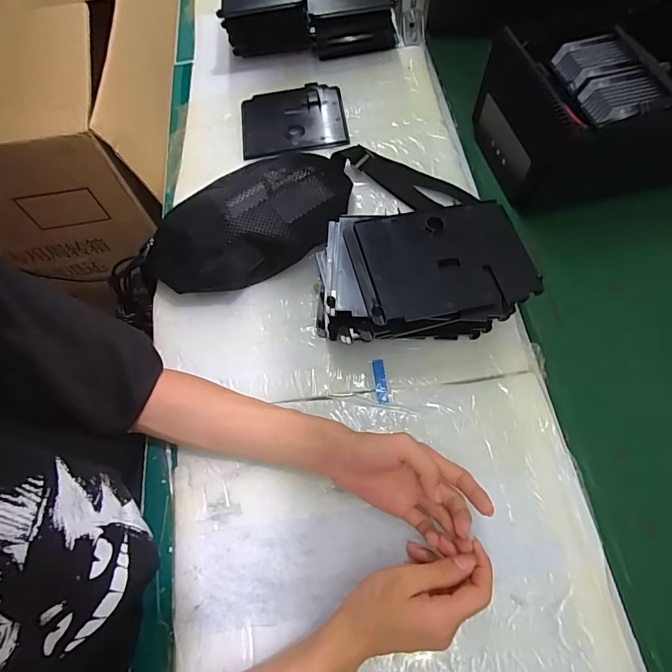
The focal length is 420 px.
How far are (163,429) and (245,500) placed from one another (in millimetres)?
108

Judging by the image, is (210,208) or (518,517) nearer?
(518,517)

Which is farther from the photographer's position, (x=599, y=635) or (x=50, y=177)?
(x=50, y=177)

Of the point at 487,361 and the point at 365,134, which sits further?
the point at 365,134

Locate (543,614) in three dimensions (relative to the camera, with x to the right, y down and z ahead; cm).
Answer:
(17.8, 23.9, 35.8)

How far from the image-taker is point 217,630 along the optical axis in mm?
376

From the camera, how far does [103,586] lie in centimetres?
33.6

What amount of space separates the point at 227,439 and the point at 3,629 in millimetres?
197

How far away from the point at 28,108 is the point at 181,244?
0.893 feet

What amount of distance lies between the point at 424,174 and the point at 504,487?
409 millimetres

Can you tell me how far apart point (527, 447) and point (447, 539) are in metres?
0.12

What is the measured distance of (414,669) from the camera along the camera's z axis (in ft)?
1.15

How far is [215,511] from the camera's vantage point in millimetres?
420

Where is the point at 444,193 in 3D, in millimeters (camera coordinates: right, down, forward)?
(144, -190, 556)

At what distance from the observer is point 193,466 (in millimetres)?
438

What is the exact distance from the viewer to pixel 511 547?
0.38 m

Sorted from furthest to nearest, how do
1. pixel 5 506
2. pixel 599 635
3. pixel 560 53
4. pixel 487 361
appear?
pixel 560 53 > pixel 487 361 > pixel 599 635 > pixel 5 506

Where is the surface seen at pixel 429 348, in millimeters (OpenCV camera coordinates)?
(104, 14, 465)

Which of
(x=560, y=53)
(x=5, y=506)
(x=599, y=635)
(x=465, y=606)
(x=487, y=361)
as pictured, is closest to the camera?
(x=5, y=506)

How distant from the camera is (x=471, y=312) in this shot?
406 millimetres

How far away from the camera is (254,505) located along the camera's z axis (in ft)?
1.37

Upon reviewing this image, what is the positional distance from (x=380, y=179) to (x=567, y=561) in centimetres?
48.7

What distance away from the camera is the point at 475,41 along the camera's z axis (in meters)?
0.70
